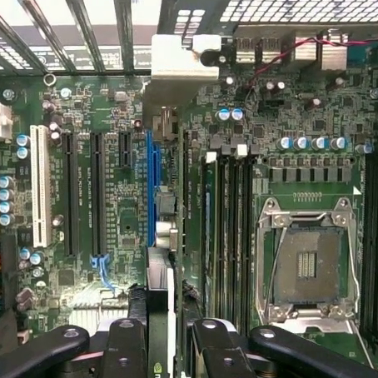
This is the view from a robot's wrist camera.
Q1. How wide is the bare processor socket located at x=306, y=267 from the gripper's point of view? Answer in mm. Digits only.
A1. 74

